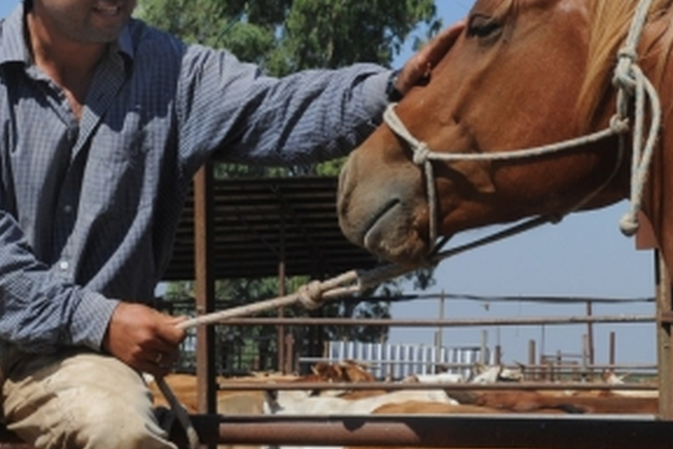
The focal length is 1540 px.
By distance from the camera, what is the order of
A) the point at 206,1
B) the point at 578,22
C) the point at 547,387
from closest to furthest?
the point at 578,22 < the point at 547,387 < the point at 206,1

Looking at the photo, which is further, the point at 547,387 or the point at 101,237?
the point at 547,387

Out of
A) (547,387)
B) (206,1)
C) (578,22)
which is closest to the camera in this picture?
(578,22)

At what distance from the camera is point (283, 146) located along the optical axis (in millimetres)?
3250

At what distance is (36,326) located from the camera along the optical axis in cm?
292

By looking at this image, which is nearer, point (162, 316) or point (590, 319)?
point (162, 316)

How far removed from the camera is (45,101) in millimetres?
3139

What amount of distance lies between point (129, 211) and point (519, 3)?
3.00 feet

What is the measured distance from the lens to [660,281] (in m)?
7.16

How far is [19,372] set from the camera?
3.06 meters

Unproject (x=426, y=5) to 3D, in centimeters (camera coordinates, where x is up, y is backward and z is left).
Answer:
(481, -3417, -197)

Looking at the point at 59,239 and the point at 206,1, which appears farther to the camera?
the point at 206,1

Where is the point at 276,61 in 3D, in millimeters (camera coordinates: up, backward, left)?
(3521, -33395, 1294)

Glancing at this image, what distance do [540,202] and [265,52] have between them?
101 feet

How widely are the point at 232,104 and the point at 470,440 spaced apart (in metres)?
0.88

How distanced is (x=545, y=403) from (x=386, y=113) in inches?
346

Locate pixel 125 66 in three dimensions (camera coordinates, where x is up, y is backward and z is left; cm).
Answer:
(33, -323, 45)

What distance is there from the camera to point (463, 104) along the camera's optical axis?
2.88 m

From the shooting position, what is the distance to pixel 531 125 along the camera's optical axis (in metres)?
2.83

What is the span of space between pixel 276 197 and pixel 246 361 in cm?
1532

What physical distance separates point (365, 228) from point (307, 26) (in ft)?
101

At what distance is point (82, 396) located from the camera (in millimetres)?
2891

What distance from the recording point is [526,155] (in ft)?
9.22
